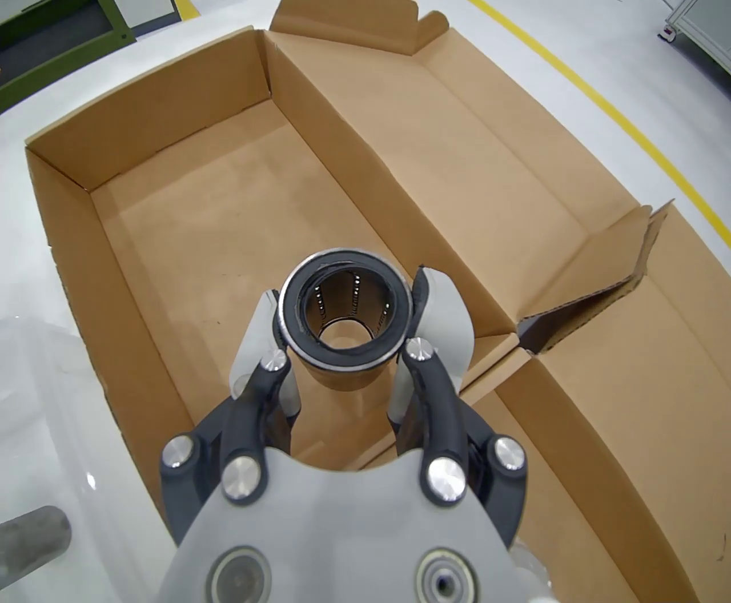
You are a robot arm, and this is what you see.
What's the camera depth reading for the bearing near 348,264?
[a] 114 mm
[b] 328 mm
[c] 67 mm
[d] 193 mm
[a] 114 mm
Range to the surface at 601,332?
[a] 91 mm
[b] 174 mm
[b] 174 mm
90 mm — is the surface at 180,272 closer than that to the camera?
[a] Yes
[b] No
[b] No
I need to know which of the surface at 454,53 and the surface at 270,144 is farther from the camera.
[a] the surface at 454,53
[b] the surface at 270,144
[a] the surface at 454,53
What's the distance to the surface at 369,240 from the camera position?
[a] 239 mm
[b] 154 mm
[a] 239 mm
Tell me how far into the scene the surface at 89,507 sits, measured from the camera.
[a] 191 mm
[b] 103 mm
[b] 103 mm
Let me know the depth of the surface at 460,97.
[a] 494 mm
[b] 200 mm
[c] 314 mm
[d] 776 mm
[c] 314 mm
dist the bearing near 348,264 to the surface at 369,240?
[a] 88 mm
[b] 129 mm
[b] 129 mm
